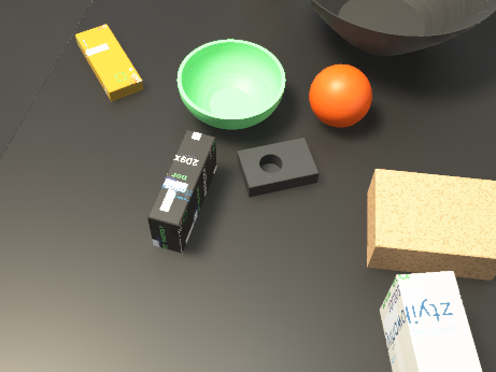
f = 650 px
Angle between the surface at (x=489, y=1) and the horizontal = 58 degrees
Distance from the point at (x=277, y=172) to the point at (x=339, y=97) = 8.5 cm
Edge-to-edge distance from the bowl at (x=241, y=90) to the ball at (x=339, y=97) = 2.3 cm
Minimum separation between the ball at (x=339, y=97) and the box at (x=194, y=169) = 9.9 cm
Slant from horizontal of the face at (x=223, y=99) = 0 degrees
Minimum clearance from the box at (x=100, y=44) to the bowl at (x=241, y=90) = 4.1 cm
